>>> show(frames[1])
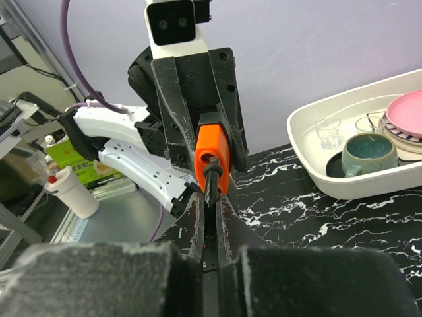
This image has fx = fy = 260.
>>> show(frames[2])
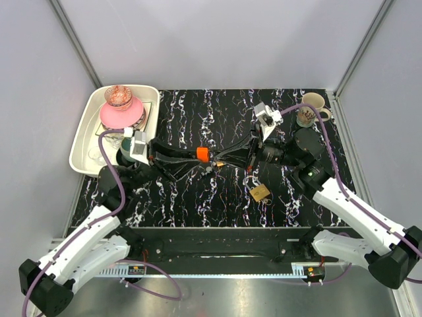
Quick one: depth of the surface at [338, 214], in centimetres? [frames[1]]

Approximately 54.5 cm.

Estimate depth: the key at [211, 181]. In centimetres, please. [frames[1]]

Approximately 14.1 cm.

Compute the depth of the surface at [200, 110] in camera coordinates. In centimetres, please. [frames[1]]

Approximately 24.3 cm.

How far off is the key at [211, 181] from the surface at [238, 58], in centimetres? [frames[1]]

Approximately 60.4 cm.

